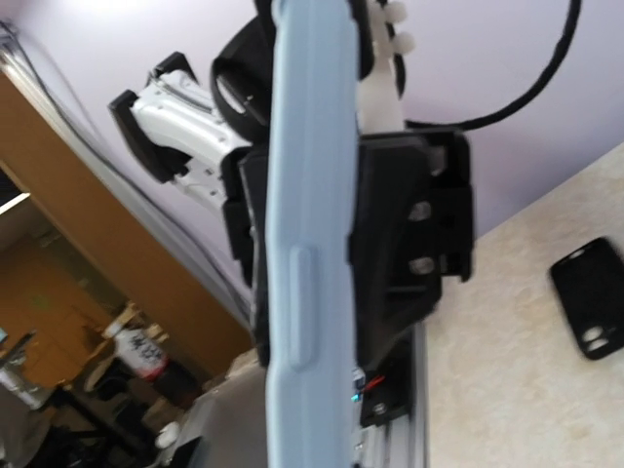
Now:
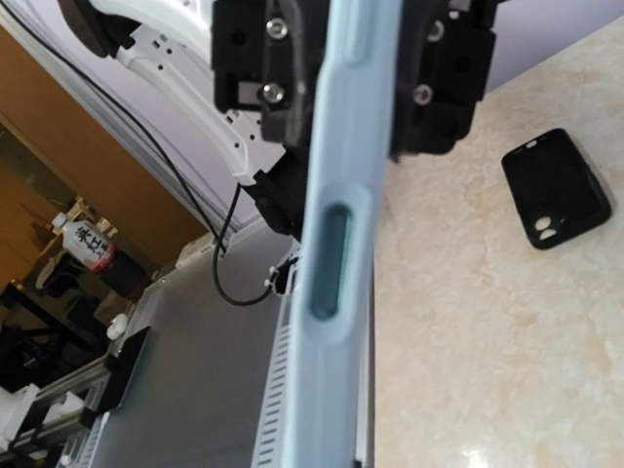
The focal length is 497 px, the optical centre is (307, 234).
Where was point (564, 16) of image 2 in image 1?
[600, 121]
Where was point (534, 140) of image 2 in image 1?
[580, 250]
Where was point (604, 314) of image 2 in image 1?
out of view
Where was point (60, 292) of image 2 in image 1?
[109, 395]
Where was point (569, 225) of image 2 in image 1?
[619, 334]
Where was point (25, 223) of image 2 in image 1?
[77, 325]
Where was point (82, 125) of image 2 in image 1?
[137, 235]
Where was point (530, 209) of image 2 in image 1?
[579, 319]
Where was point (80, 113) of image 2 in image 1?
[135, 223]
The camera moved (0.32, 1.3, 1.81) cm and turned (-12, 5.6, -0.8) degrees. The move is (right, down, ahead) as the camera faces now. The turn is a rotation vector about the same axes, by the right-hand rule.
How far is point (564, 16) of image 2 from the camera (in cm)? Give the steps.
Same point in image 1: (600, 121)
Lens distortion: too large to triangulate
Depth ≈ 59.9 cm
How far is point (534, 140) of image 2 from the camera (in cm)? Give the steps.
Same point in image 1: (580, 250)
Lens distortion: too large to triangulate
Depth ≈ 49.4 cm
